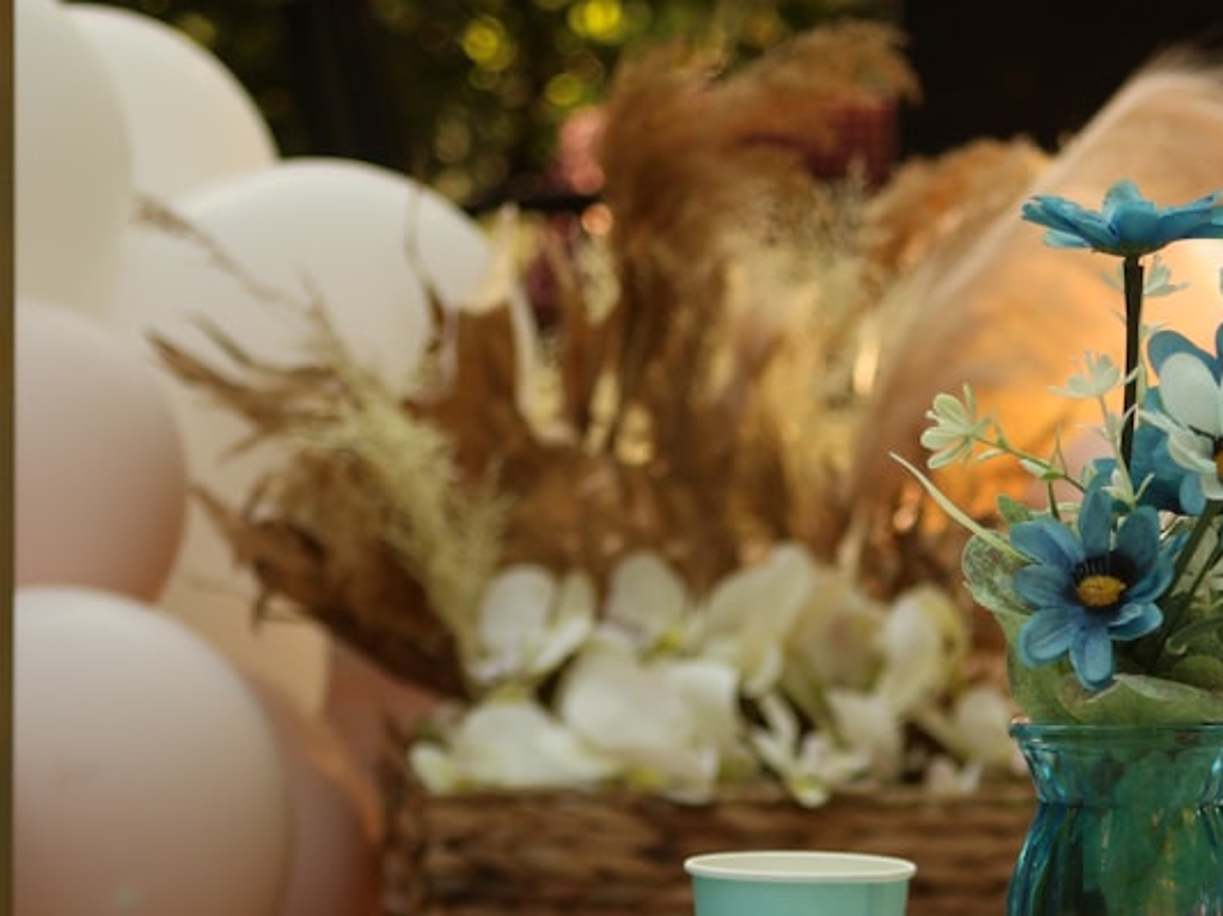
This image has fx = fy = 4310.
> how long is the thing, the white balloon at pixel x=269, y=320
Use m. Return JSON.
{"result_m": 0.29}
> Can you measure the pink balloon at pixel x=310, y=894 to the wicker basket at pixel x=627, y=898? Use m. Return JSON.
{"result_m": 0.33}
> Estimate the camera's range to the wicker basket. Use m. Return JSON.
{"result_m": 2.17}
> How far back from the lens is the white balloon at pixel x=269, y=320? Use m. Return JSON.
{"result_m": 2.44}
